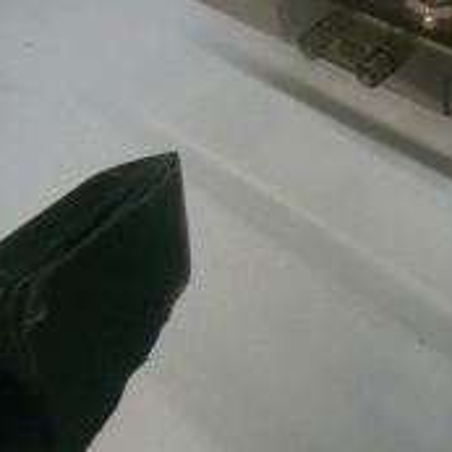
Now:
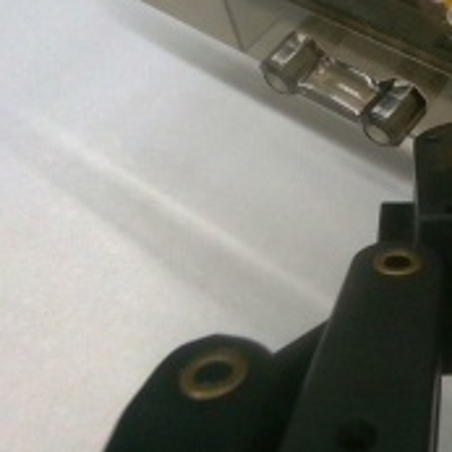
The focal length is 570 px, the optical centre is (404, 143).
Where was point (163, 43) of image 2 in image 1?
[229, 59]
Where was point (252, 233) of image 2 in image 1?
[285, 187]
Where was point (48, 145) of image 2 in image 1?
[142, 125]
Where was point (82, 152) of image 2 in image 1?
[166, 131]
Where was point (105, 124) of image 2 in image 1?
[184, 113]
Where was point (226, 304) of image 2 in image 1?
[263, 232]
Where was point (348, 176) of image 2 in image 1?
[360, 152]
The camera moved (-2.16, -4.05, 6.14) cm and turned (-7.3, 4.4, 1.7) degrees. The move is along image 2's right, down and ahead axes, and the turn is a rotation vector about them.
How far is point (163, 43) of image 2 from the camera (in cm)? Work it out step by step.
Same point in image 1: (229, 59)
Lens distortion: small
With the camera's turn undone = (229, 59) rotated by (7.3, -4.4, -1.7) degrees = (171, -14)
Shift in y = -14 - 43 = -57 px
Pixels from centre = -14 - 143 = -157 px
Depth = (focal length * move down - pixels from centre * move ahead) / shift = (570 * (-4.05) - (-157) * 6.14) / (-57) = (-2308.5 - (-963.98)) / (-57) = -1344.52 / (-57) = 23.6 cm
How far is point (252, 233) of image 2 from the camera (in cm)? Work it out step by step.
Same point in image 1: (285, 187)
Lens distortion: small
With the camera's turn undone = (285, 187) rotated by (7.3, -4.4, -1.7) degrees = (239, 119)
Shift in y = 119 - 233 = -114 px
Pixels from centre = 119 - 143 = -24 px
Depth = (focal length * move down - pixels from centre * move ahead) / shift = (570 * (-4.05) - (-24) * 6.14) / (-114) = (-2308.5 - (-147.36)) / (-114) = -2161.14 / (-114) = 19.0 cm
